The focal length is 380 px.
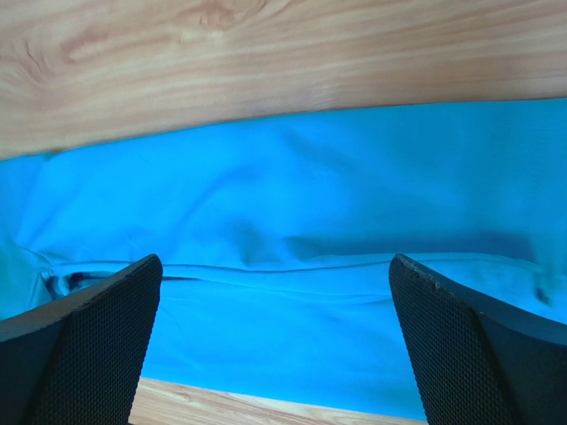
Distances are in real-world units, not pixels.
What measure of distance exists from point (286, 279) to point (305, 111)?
113 mm

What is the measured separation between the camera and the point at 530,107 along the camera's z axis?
0.587 feet

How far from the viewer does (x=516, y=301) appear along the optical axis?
20.6cm

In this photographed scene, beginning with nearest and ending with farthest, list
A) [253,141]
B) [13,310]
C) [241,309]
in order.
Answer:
[253,141]
[241,309]
[13,310]

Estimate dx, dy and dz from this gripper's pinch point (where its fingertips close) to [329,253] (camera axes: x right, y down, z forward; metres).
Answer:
(0.032, 0.010, 0.094)

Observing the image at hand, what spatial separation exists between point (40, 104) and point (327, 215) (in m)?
0.259

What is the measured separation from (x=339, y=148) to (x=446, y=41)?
7.5cm

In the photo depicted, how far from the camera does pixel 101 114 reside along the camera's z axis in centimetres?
28.8

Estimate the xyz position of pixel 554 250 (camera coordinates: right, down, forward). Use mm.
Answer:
(137, 19, 192)

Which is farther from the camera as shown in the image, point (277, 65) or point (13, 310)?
point (13, 310)

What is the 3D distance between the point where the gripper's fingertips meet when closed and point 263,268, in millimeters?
121

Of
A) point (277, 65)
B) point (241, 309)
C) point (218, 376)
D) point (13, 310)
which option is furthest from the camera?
point (13, 310)

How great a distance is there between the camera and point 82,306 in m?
0.089

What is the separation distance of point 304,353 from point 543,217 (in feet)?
0.571

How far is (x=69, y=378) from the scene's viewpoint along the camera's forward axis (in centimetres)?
8.1

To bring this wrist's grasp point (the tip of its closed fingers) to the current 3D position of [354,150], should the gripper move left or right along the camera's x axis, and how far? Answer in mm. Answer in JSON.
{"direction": "right", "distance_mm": 43}

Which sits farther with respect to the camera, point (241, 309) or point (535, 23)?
point (241, 309)

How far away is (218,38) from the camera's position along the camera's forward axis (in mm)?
232

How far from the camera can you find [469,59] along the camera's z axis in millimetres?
183

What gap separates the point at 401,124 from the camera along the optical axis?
0.669 feet

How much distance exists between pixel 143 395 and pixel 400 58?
374mm

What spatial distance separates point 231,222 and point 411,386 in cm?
16.2

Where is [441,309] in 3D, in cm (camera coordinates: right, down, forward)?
(4.1, 2.5, 10.0)

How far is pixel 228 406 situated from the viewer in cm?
32.7

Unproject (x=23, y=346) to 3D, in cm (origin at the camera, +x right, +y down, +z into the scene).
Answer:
(-4.7, 2.4, 6.7)

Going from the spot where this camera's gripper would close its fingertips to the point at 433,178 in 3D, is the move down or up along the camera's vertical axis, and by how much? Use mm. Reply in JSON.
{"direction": "up", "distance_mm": 35}

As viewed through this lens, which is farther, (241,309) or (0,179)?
(0,179)
